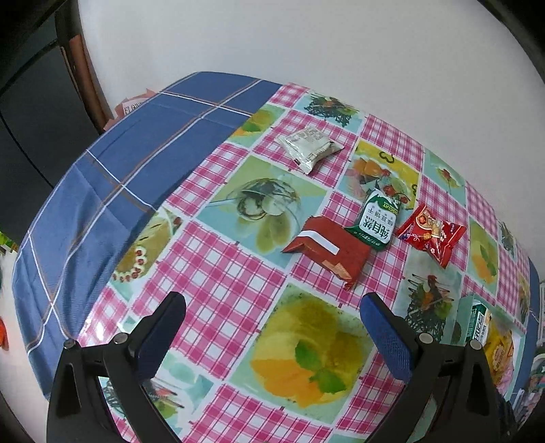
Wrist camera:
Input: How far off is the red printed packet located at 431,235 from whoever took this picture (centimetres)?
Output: about 19 cm
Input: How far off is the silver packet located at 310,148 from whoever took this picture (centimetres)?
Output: about 25 cm
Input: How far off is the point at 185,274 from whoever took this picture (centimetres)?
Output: about 20 cm
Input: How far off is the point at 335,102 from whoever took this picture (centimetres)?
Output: about 32 cm
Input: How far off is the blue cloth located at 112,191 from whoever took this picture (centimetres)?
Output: about 24 cm
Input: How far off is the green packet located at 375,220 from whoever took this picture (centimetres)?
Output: about 21 cm
